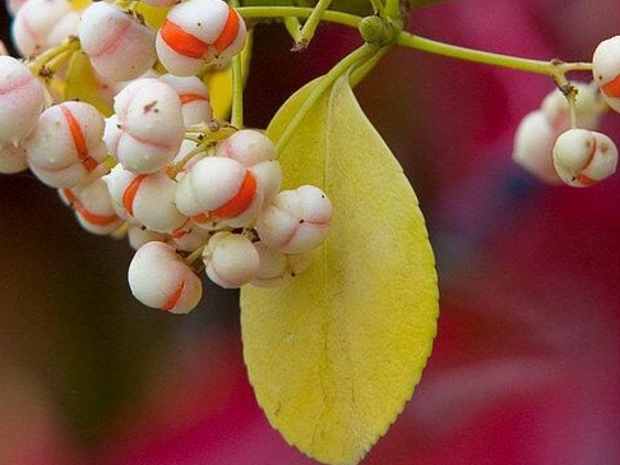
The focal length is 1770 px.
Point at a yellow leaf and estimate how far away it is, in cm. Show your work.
Location: (346, 291)
Edges: (334, 463), (346, 77)
Size in the image = √((346 − 334)² + (463 − 77)²) = 386 px
Physical size ≈ 3.5 cm
Distance from the camera = focal length × physical size / size in the image = 1770 × 3.5 / 386 = 16.0 cm
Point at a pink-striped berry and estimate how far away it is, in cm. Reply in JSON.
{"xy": [144, 125], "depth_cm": 14.6}
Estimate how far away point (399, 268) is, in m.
0.16
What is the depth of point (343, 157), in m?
0.16
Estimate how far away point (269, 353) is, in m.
0.16
